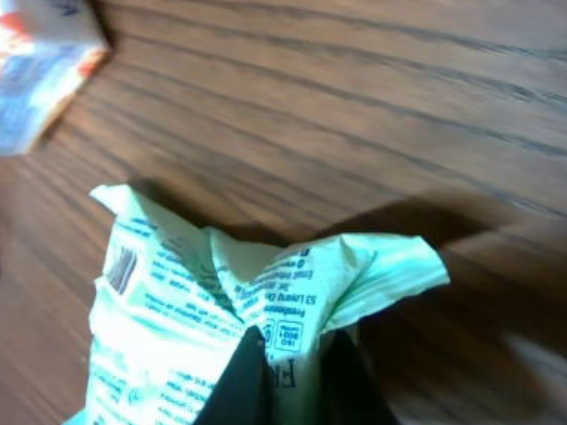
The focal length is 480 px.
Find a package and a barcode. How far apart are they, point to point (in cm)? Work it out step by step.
Package: pixel (5, 30), depth ≈ 12.9 cm
Barcode: pixel (123, 256), depth ≈ 13.9 cm
Gap in the image plane ≈ 6.9 cm
Depth gap = 13.9 - 12.9 = 1.0 cm
Straight-line distance = √(gap in the image plane² + depth gap²) = √(6.9² + 1.0²) = 7.0 cm
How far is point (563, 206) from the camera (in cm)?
8.6
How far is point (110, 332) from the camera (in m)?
0.139
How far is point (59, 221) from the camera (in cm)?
19.9
